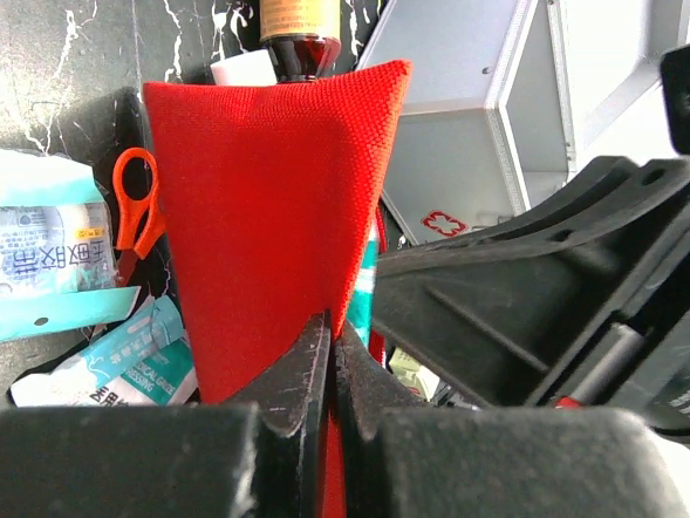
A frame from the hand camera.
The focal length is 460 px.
From where the picture was taken, pixel [607, 45] is about 467 mm away.
In this photo, of pixel [134, 387] and pixel [600, 87], the more distant one is pixel [600, 87].
Looking through the camera, pixel [542, 205] is about 180 mm away.
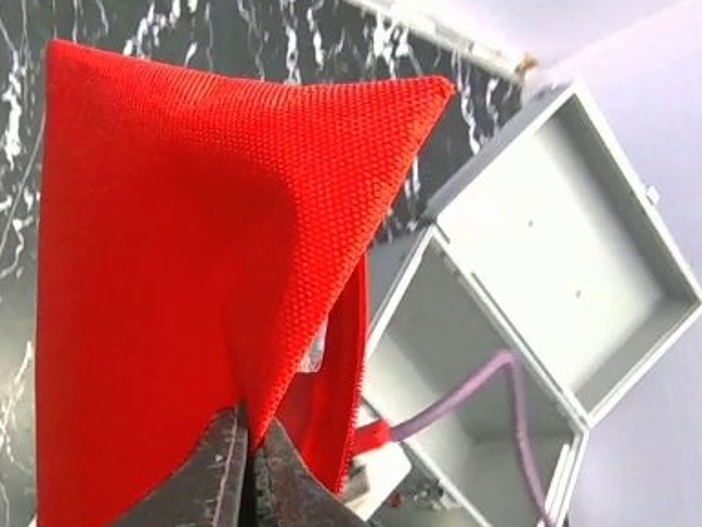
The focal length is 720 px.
From where the picture was taken, pixel [166, 166] is about 152 mm away.
In this photo, of pixel [154, 434] and pixel [285, 502], the more distant one is pixel [154, 434].
Looking through the camera, pixel [161, 53] is about 566 mm away.
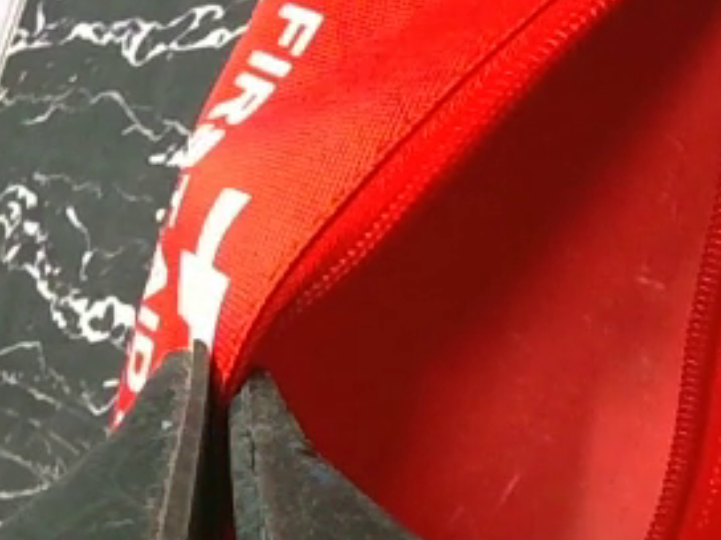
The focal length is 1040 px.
From where the picture was taken, pixel [115, 46] is about 590 mm away.
In this photo, of pixel [441, 107] and pixel [406, 401], the more distant one is pixel [406, 401].
Looking through the camera, pixel [152, 411] is about 120 mm away.
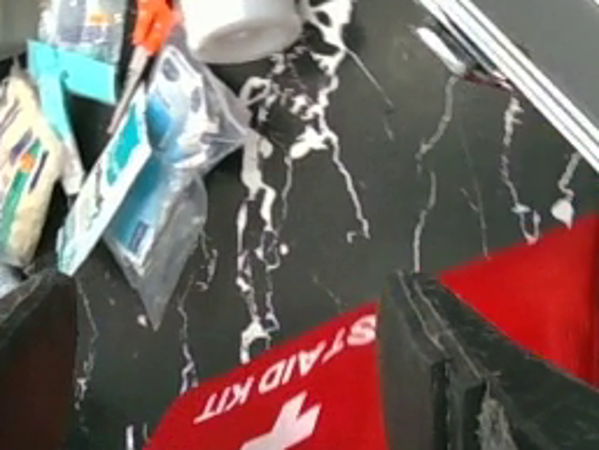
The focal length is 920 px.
From where the picture was taken, pixel [581, 313] is about 247 mm away.
In this photo, of pixel [320, 85] and pixel [82, 357], the more distant one is pixel [82, 357].
Looking through the camera, pixel [551, 183] is about 300 mm away.
